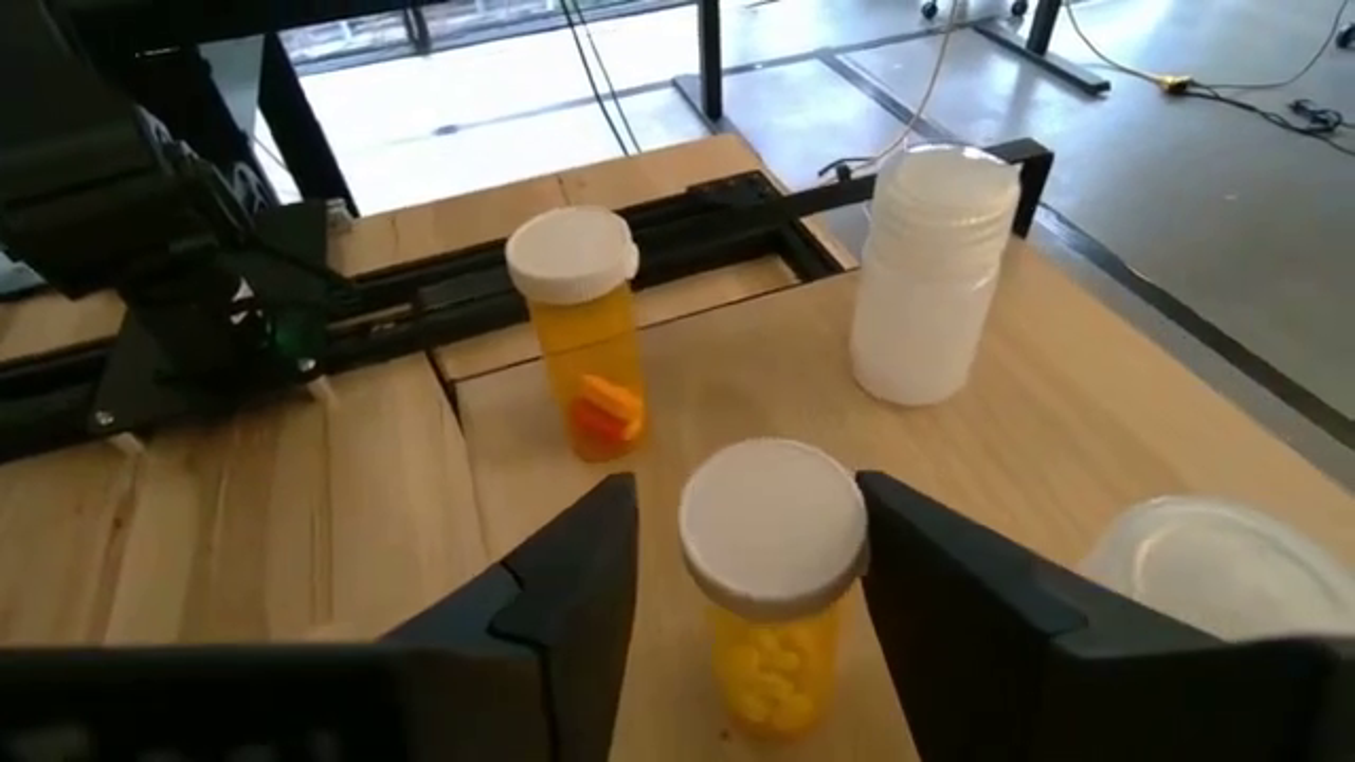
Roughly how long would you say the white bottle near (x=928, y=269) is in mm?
About 68 mm.

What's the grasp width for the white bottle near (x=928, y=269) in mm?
About 33 mm.

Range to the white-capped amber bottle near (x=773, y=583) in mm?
About 88 mm.

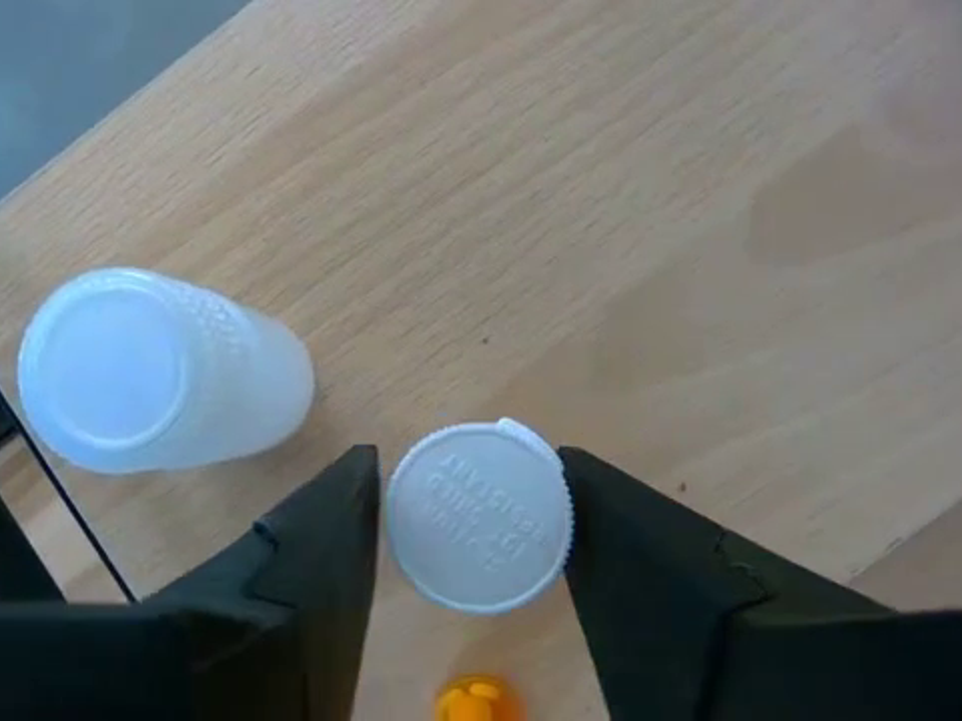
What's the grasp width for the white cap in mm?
About 26 mm.

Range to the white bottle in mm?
About 97 mm.

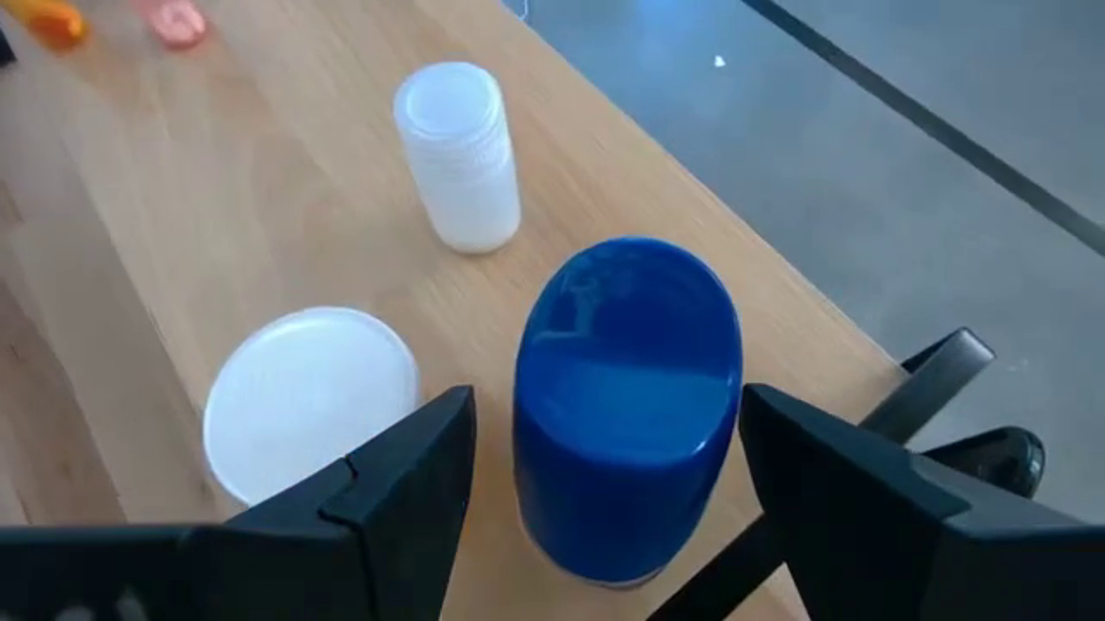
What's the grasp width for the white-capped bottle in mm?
About 32 mm.

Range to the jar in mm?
About 93 mm.

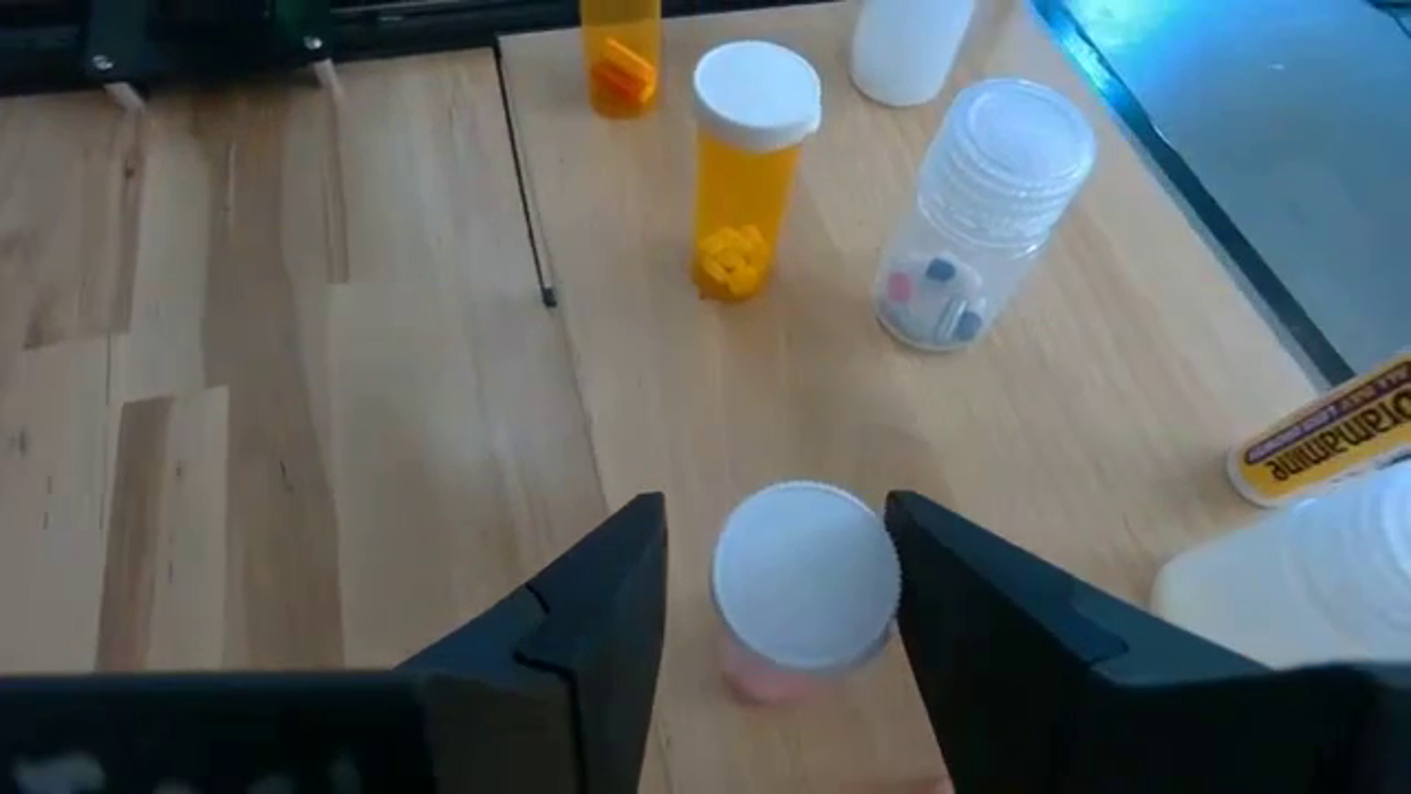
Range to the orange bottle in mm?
About 150 mm.

